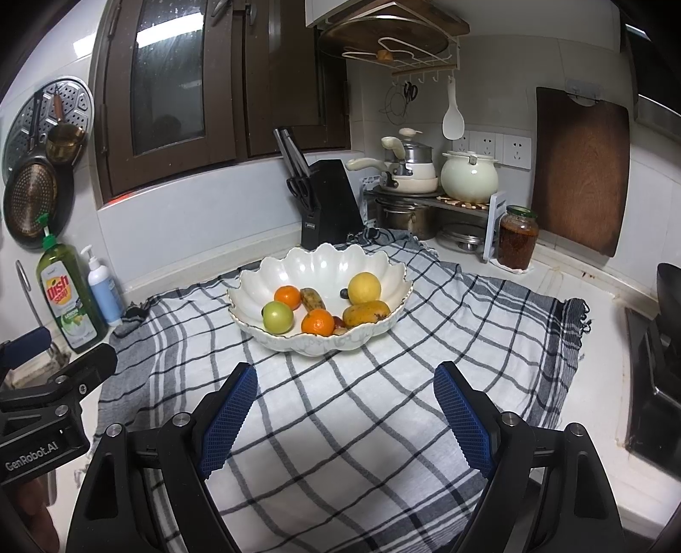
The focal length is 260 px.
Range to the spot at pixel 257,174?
612 mm.
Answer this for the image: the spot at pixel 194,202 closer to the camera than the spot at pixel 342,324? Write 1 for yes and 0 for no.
0
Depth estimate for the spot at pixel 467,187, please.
574 mm.
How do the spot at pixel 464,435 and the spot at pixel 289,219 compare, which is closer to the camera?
The spot at pixel 464,435.
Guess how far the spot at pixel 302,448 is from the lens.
225 mm.
